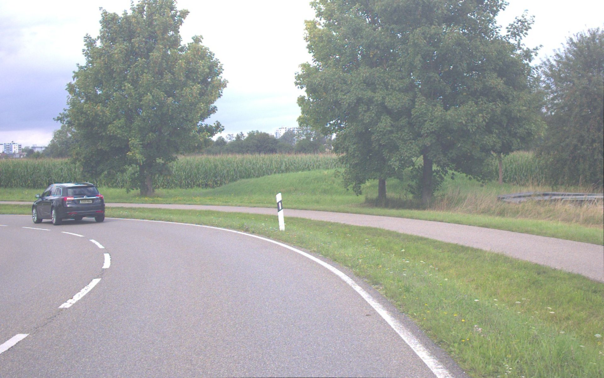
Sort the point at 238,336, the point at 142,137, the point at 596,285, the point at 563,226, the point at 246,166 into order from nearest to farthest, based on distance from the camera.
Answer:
the point at 238,336
the point at 596,285
the point at 563,226
the point at 142,137
the point at 246,166

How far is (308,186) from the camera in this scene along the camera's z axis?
58.2m

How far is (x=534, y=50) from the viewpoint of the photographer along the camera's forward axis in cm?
4103

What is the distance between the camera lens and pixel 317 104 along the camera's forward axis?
4315 cm

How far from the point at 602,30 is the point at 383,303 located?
42.2m

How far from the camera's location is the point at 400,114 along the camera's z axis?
130 ft

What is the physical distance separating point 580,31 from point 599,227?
85.6ft

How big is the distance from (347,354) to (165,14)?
167 ft

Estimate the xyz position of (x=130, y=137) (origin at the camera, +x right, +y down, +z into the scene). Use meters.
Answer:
(-8.94, -2.49, 56.68)

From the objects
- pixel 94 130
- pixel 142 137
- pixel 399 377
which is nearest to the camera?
pixel 399 377

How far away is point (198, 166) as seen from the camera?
77033 millimetres

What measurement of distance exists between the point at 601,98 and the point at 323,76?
17.5 metres

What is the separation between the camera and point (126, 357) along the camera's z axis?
887cm

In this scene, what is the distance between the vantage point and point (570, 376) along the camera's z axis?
7571 millimetres

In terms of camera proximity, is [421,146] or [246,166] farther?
[246,166]

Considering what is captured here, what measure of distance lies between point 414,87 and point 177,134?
21.0m

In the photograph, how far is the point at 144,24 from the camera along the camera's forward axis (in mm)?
57629

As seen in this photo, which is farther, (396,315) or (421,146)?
(421,146)

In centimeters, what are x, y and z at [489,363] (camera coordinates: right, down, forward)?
(145, 135, 821)

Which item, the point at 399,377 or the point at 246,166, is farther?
the point at 246,166

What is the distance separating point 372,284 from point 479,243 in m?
9.83

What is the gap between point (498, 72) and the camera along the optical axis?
3942 centimetres

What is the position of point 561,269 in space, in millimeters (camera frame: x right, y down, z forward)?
(4300, 1384, 17763)
